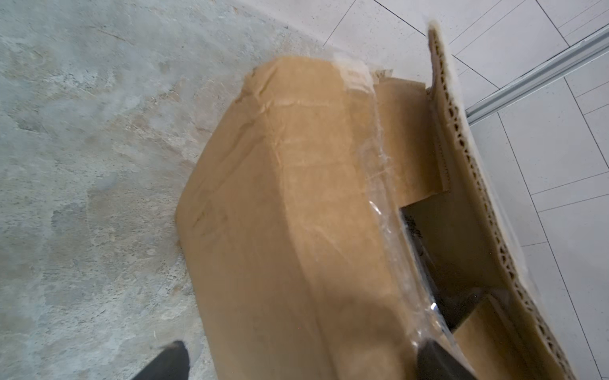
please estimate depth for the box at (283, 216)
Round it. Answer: 3 in
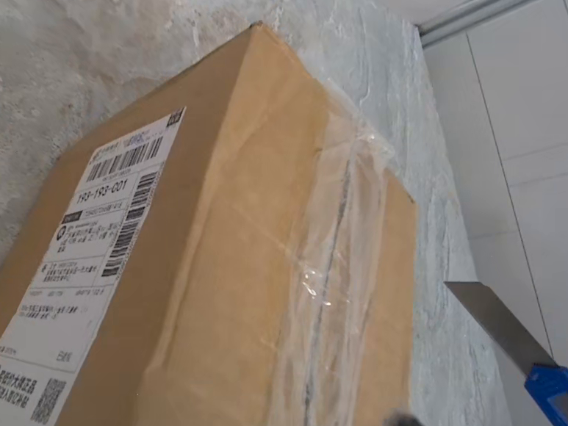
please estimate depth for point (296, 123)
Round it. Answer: 8 in
